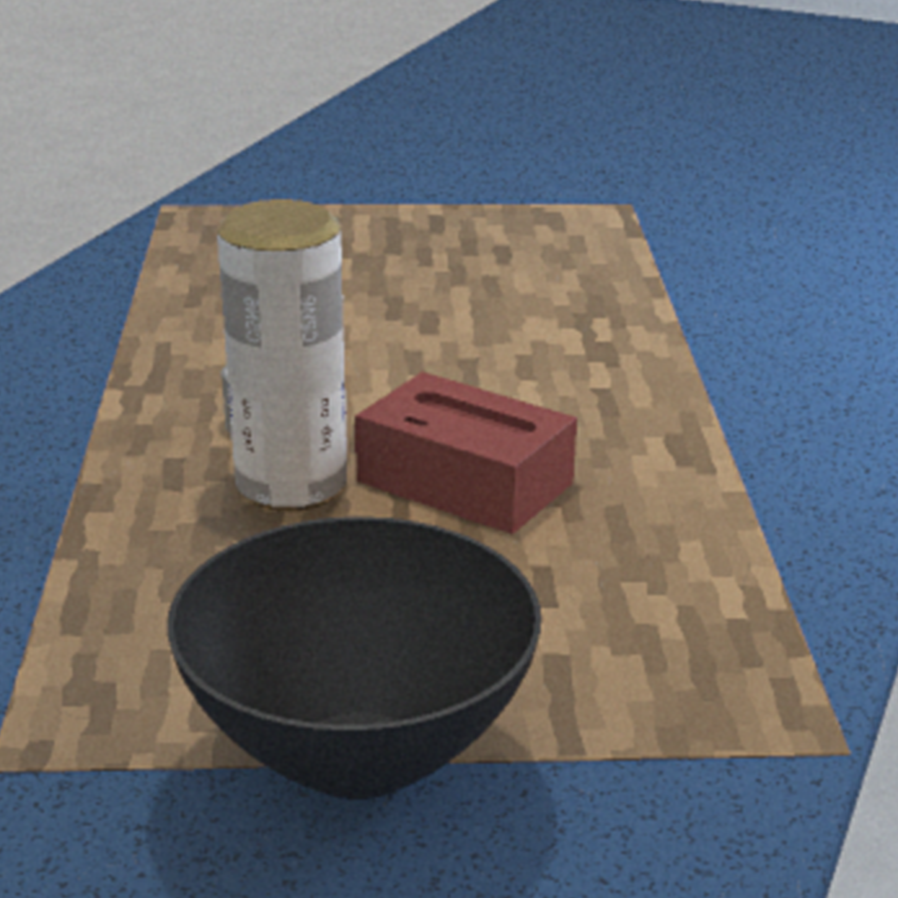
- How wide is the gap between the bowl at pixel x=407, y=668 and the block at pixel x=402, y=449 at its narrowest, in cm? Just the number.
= 11.0
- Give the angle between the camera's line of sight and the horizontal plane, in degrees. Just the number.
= 29
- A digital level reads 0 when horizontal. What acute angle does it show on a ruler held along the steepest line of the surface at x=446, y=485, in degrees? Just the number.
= 90
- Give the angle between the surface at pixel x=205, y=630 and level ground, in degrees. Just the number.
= 66
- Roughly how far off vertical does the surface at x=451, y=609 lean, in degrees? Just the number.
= 30
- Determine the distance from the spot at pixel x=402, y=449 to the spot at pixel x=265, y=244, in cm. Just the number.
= 12.1
